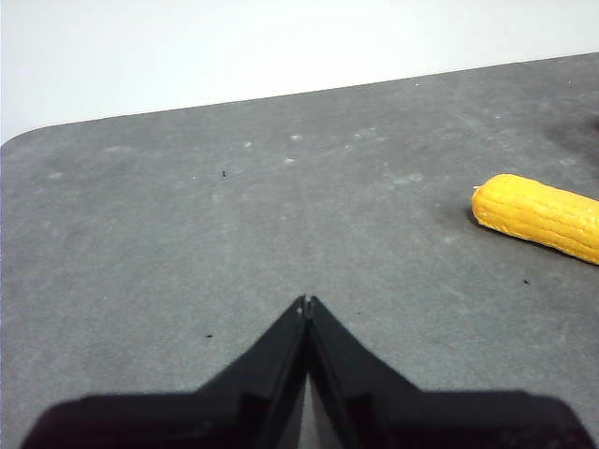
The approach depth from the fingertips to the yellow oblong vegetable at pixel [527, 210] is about 7.2 inches.
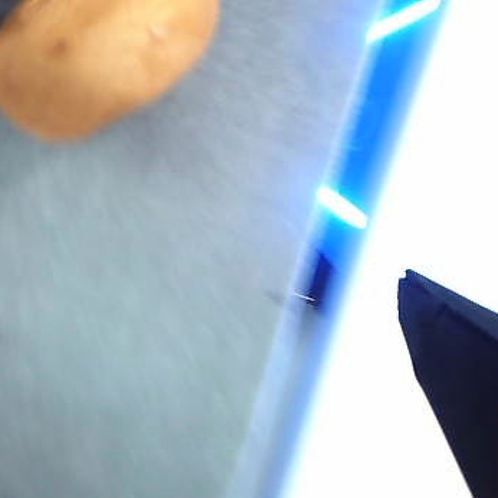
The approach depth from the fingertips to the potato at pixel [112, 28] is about 4.5 inches.
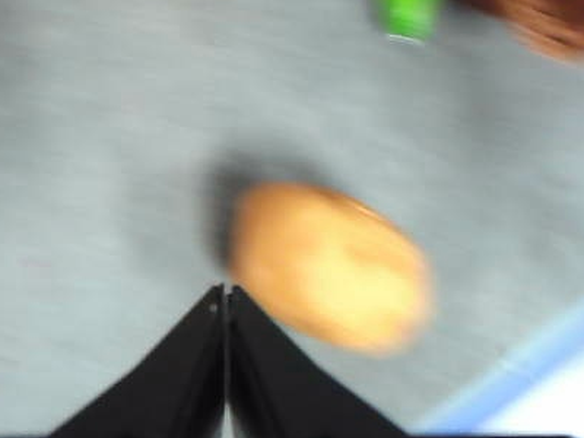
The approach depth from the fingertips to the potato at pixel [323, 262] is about 3.7 inches.
